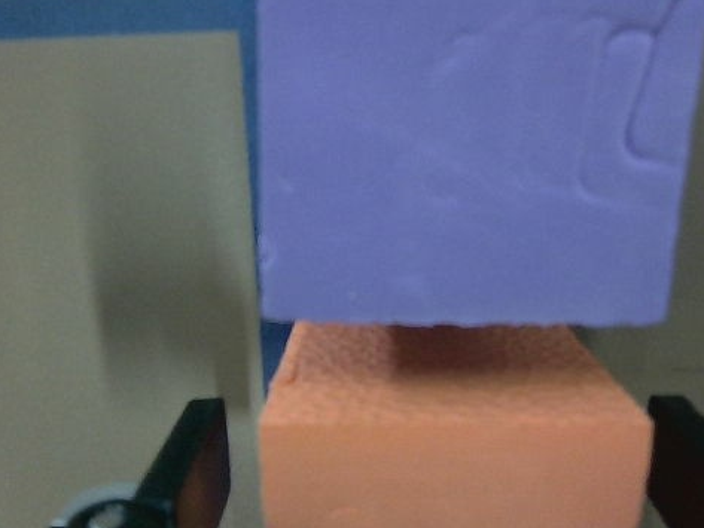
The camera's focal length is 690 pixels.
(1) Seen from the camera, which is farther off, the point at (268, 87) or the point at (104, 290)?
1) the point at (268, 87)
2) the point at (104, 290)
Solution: 2)
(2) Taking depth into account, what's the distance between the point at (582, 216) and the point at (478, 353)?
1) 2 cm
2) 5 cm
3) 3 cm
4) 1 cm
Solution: 2)
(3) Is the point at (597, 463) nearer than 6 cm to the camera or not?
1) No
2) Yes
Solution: 1)
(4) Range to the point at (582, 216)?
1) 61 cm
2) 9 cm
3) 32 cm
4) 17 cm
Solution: 2)
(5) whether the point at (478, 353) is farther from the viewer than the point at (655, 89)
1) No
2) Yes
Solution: 2)
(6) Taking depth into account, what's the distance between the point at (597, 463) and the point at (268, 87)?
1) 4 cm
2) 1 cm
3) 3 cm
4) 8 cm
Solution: 4)
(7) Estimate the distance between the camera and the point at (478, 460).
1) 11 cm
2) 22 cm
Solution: 1)
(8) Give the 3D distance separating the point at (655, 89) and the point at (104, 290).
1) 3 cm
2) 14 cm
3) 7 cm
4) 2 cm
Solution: 2)
